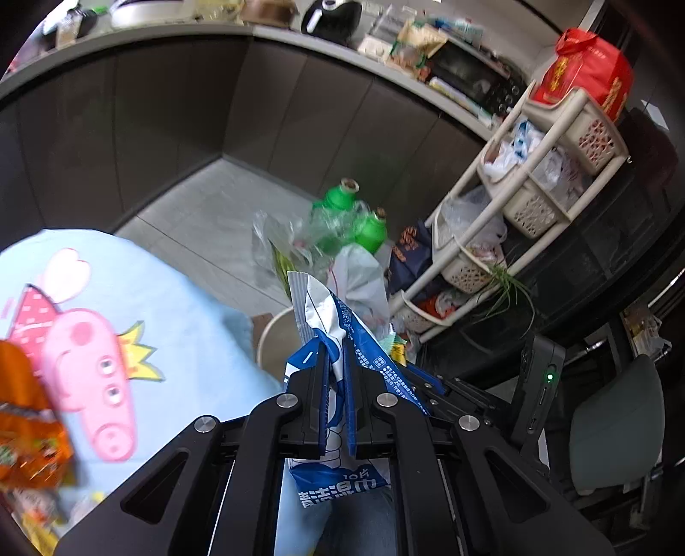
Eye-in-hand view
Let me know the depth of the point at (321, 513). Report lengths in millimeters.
About 182 millimeters
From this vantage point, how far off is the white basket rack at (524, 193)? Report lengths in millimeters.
About 496 millimeters
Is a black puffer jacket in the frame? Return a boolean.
False
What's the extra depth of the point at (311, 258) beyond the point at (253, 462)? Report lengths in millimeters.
About 896 millimeters
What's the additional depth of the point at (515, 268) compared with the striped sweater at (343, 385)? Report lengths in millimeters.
Not found
